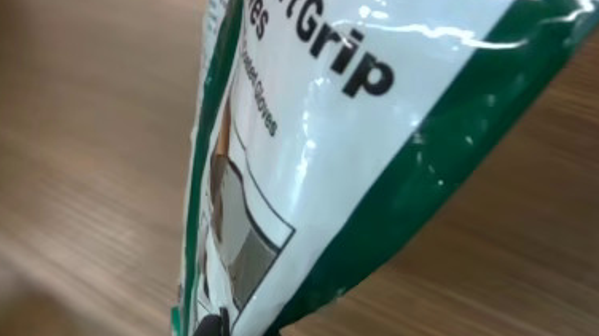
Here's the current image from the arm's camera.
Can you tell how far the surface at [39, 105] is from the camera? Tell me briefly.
That's 400 mm.

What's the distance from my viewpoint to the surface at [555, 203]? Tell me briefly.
Looks like 300 mm.

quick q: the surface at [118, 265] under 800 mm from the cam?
Yes.

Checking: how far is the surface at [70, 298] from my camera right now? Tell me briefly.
Somewhere near 409 mm.

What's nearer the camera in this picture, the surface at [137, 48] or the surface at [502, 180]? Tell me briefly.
The surface at [502, 180] is closer to the camera.

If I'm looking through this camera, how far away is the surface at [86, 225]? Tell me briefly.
About 397 mm from the camera.

